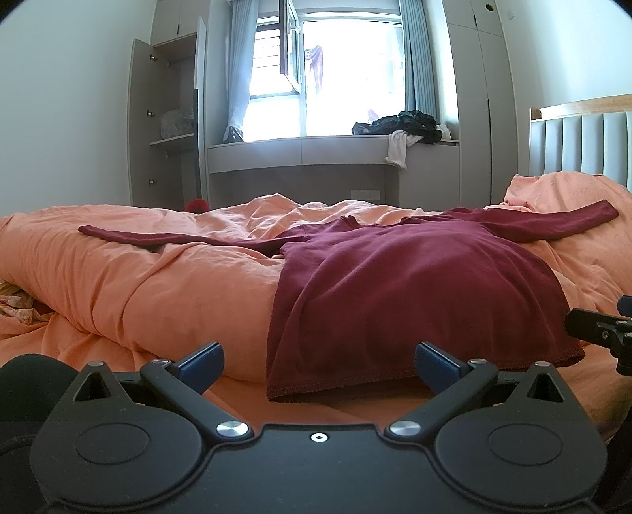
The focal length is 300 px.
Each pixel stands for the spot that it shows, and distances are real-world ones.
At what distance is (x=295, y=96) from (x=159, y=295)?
2688 millimetres

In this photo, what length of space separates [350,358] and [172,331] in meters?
0.189

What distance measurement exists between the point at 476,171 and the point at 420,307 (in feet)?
7.061

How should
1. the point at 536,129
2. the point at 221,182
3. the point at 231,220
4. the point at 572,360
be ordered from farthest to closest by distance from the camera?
the point at 221,182, the point at 536,129, the point at 231,220, the point at 572,360

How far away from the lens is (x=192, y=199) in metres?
2.585

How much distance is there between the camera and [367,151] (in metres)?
1.957

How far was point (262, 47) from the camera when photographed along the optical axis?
6.980 ft

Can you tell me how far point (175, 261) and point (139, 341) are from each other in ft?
0.364

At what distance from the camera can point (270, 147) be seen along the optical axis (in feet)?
6.502

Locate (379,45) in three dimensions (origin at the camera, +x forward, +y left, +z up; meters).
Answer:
(2.335, -0.579, 2.361)

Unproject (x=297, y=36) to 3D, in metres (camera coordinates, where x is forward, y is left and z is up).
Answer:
(2.157, 0.242, 2.290)

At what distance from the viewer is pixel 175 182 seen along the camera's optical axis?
2.369 metres

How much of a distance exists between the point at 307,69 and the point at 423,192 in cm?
177.6

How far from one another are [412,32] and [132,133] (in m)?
2.540

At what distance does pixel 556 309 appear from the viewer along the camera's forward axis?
0.939 ft

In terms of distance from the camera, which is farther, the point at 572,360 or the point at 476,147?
the point at 476,147

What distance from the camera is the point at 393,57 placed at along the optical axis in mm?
2372

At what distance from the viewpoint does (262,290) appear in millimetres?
297

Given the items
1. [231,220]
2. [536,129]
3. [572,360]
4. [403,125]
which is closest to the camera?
[572,360]

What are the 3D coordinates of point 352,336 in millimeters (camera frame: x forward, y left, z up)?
(259, -26, -53)

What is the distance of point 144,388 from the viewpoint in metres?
0.082

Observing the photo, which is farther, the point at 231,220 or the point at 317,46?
the point at 317,46

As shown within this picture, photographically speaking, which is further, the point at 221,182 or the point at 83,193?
the point at 221,182
